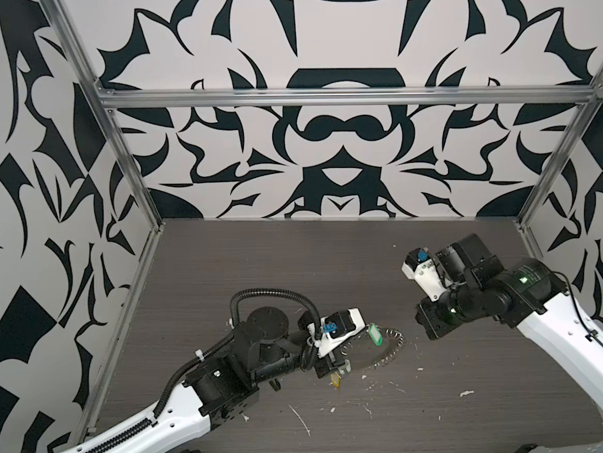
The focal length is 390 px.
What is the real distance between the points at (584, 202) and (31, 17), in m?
1.319
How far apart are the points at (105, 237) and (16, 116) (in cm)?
36.5
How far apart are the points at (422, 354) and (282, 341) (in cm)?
54.1
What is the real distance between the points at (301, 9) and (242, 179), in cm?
48.0
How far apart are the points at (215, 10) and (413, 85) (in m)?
0.474
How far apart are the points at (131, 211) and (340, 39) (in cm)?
74.8
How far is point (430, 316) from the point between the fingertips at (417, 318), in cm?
10.5
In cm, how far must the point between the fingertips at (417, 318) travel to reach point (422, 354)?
24.6
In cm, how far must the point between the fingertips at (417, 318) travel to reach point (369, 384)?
24.9
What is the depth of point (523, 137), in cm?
105.8
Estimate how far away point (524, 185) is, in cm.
118.4
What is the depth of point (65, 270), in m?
0.856
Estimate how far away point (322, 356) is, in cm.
59.1
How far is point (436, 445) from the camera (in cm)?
82.4
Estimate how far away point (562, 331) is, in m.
0.456
